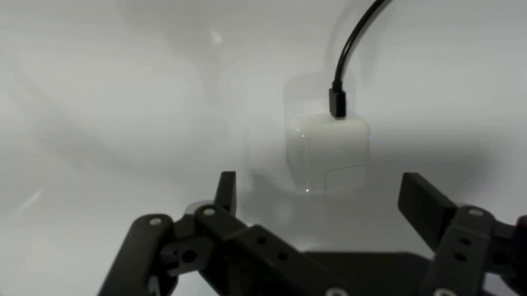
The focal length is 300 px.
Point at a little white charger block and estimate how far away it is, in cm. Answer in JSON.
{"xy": [326, 141], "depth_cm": 17.2}
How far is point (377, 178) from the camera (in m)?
0.22
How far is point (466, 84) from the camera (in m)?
0.20
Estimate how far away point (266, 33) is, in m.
0.17
